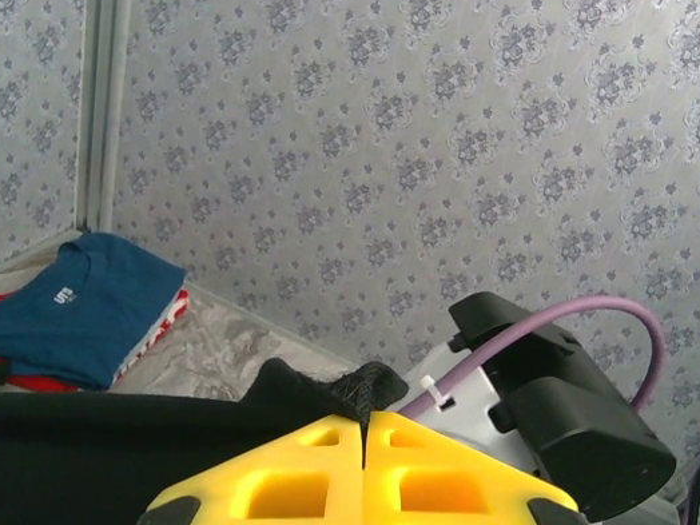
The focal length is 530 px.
Question: Ranking the spot at column 587, row 377 and the spot at column 450, row 246 by distance from the camera, which comes out farther?
Answer: It would be the spot at column 450, row 246.

Question: What is the distance between the spot at column 671, row 400 and the spot at column 450, row 246, measured point to point in mm?
Answer: My estimate is 369 millimeters.

Question: Please identify which of the spot at column 478, row 484 and the spot at column 671, row 400 is nearest the camera.
Answer: Closer: the spot at column 478, row 484

